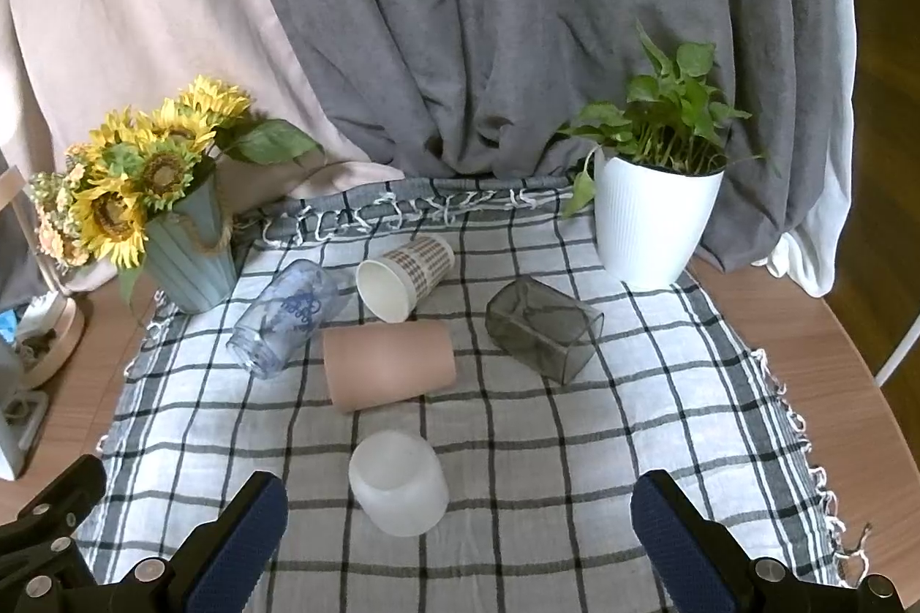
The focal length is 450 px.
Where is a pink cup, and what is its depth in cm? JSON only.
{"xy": [388, 363], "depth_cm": 36.5}
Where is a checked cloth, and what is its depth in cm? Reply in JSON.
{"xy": [524, 577], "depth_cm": 29.3}
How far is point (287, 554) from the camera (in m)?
0.31
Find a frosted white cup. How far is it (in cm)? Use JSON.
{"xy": [398, 481], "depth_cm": 28.5}
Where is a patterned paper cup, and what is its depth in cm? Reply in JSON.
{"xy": [404, 277], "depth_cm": 43.2}
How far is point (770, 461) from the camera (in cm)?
32.3
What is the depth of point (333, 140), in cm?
58.2
